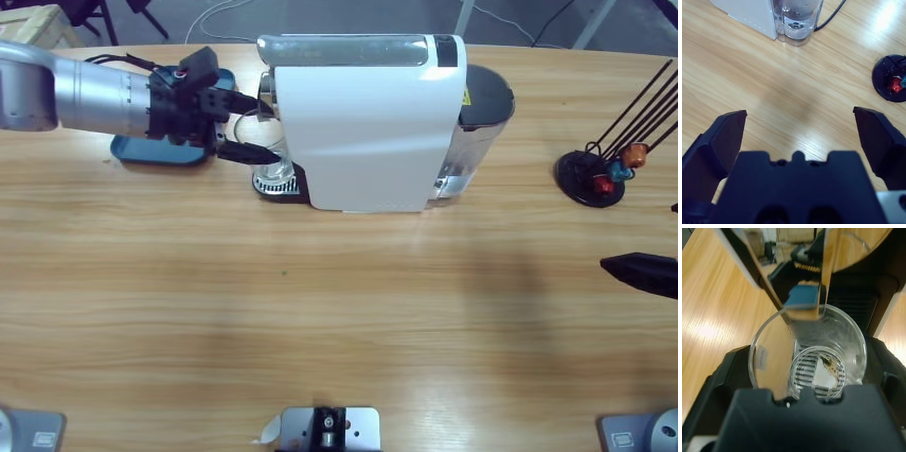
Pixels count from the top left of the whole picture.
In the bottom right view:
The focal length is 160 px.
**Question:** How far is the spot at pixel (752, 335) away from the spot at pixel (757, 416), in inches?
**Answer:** 8.1 inches

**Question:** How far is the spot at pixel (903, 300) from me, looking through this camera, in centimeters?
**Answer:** 20.5 centimeters

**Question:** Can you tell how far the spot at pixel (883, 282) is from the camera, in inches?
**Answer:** 3.3 inches

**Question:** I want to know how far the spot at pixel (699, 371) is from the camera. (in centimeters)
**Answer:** 24.4 centimeters

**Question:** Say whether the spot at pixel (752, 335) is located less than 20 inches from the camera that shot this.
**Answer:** yes

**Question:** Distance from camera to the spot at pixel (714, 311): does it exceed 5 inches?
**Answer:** yes

